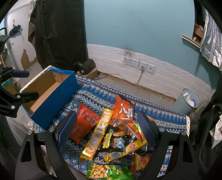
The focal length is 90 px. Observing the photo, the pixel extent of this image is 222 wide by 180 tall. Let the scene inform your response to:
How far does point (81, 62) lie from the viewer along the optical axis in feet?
3.366

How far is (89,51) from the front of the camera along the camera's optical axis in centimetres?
101.4

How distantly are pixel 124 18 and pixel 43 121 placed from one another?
921 millimetres

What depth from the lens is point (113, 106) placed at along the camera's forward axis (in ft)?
1.279

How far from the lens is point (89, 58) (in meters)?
1.095

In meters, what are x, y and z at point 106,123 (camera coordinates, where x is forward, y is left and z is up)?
(0.305, 0.003, -0.130)

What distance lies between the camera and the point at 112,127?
0.274 m

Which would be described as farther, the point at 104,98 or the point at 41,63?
the point at 41,63

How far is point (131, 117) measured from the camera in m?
0.290

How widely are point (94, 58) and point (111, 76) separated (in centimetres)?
33.1

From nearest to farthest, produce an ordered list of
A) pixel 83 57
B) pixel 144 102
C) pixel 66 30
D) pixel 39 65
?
1. pixel 144 102
2. pixel 66 30
3. pixel 83 57
4. pixel 39 65

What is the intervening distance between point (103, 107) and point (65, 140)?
1.043 feet

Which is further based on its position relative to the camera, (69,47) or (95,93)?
(69,47)

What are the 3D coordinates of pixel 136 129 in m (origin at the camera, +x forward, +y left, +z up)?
(0.241, -0.092, -0.125)

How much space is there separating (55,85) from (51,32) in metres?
0.497

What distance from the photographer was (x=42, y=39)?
51.5cm

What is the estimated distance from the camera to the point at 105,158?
0.661ft
